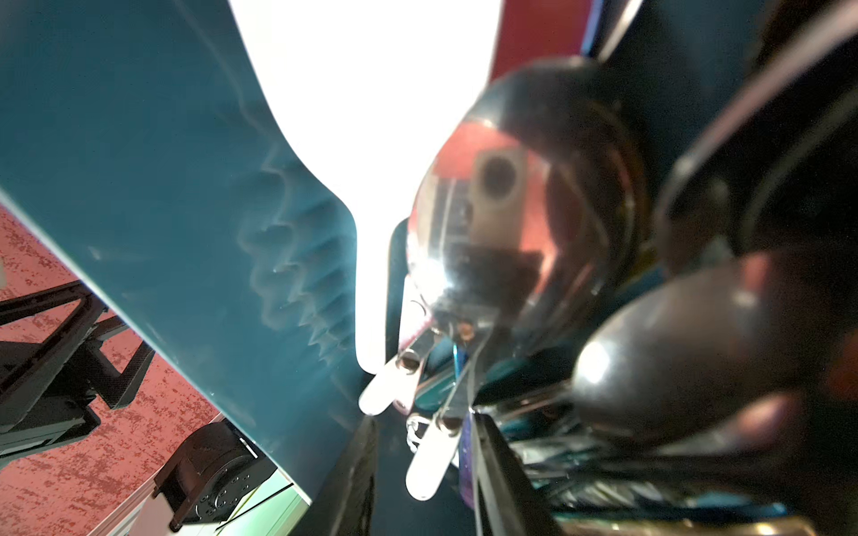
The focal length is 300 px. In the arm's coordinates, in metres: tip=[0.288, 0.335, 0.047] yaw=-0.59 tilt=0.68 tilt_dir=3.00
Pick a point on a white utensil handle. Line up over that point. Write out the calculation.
White utensil handle: at (427, 468)
Spot straight below the gripper: (436, 416)
Gap right in the image ~ 0.001 m
Gap up in the image ~ -0.029 m
Image right, in the arm's axes = (cos(yaw), sin(yaw)) = (cos(-0.59), sin(-0.59)) = (0.831, -0.556)
Image up, in the arm's axes = (-sin(yaw), cos(yaw)) = (0.556, 0.831)
Move = gap right * image right + gap up * image up = 0.001 * (0.831, -0.556) + (-0.029) * (0.556, 0.831) = (-0.015, -0.025) m
New position = tip + move = (0.288, 0.335) + (-0.015, -0.025) = (0.273, 0.310) m
Length of the move = sqrt((-0.015)**2 + (-0.025)**2) = 0.029 m
Already lined up (within 0.02 m)? 0.029 >= 0.02, so no
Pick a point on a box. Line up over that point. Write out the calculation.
Box: at (140, 186)
Spot straight below the gripper: (436, 416)
Gap right in the image ~ -0.050 m
Gap up in the image ~ 0.074 m
Image right, in the arm's axes = (cos(yaw), sin(yaw)) = (cos(-0.59), sin(-0.59)) = (0.831, -0.556)
Image up, in the arm's axes = (-sin(yaw), cos(yaw)) = (0.556, 0.831)
Move = gap right * image right + gap up * image up = -0.050 * (0.831, -0.556) + 0.074 * (0.556, 0.831) = (0.000, 0.089) m
New position = tip + move = (0.288, 0.335) + (0.000, 0.089) = (0.288, 0.424) m
Length of the move = sqrt(0.000**2 + 0.089**2) = 0.089 m
Already lined up (within 0.02 m)? 0.089 >= 0.02, so no
